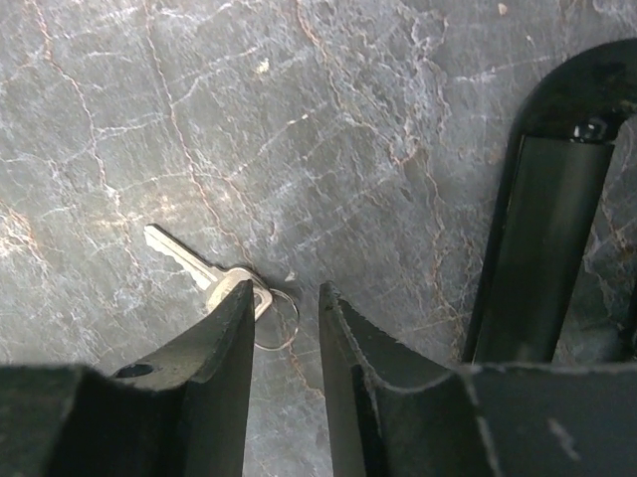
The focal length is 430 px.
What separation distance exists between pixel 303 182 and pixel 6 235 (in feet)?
0.376

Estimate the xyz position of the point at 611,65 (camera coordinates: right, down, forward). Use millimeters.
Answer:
(74, -44, 113)

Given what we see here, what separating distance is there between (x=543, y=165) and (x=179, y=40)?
0.117m

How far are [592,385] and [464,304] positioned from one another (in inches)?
5.19

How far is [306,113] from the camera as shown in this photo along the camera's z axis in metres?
0.141

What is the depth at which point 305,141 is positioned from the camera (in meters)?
0.144

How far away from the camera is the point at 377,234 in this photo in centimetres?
15.4

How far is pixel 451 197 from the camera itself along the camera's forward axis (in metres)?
0.149

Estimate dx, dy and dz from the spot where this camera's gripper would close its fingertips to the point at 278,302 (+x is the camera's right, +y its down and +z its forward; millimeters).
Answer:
(-4, 7, 13)

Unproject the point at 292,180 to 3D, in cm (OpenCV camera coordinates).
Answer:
(-0.9, -2.0, 14.8)

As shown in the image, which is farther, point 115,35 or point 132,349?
point 132,349

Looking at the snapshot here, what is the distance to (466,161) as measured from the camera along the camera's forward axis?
146mm

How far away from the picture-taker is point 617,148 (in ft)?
0.471

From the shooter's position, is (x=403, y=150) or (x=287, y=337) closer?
(x=403, y=150)

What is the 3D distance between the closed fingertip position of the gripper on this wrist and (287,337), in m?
0.028

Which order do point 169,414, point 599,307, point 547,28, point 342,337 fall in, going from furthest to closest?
point 599,307
point 547,28
point 342,337
point 169,414

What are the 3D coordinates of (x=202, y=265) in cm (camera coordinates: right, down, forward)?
(-4.3, 1.0, 15.7)

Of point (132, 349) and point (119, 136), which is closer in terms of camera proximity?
point (119, 136)

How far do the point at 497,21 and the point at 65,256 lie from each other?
169 mm

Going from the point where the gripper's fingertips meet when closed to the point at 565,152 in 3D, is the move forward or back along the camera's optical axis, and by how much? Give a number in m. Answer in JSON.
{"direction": "back", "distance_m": 0.027}

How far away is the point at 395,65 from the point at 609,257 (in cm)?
10.0

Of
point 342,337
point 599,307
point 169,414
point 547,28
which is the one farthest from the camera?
point 599,307

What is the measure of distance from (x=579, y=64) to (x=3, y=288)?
0.211m

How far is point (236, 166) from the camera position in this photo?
0.481 feet

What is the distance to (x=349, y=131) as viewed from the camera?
14.3cm

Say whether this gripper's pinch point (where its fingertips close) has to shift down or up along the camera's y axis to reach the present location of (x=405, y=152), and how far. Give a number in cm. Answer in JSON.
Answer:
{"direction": "up", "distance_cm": 4.6}

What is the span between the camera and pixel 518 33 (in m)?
0.134
